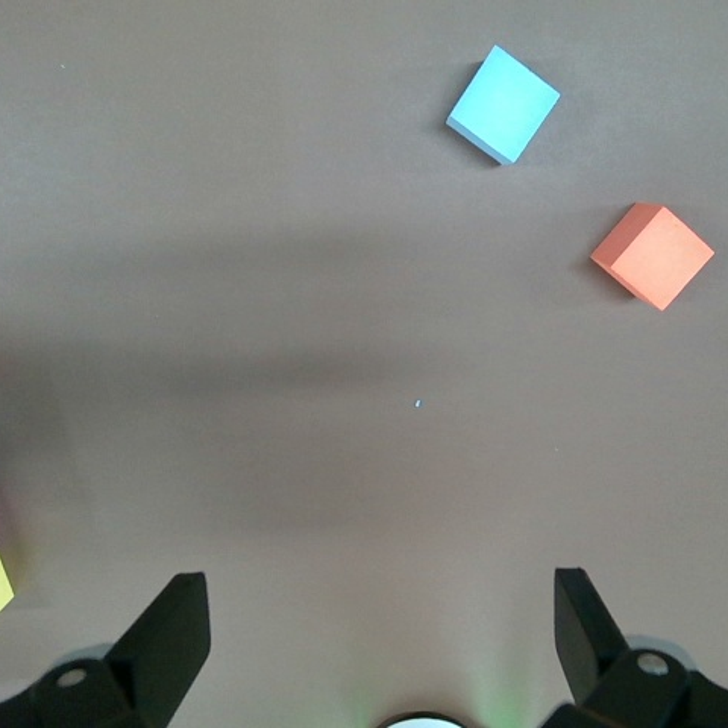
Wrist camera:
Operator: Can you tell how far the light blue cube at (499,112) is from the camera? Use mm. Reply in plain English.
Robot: Depth: 433mm.
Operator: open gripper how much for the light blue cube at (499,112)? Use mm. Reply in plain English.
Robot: About 60mm, judging by the image.
